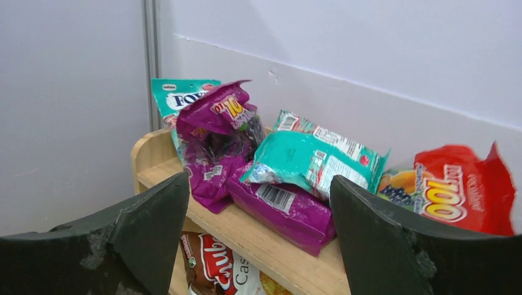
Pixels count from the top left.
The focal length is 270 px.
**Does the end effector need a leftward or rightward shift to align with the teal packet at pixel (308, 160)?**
Right.

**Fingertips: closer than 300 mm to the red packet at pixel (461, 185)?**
Yes.

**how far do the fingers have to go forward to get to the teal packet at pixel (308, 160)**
8.9 cm.

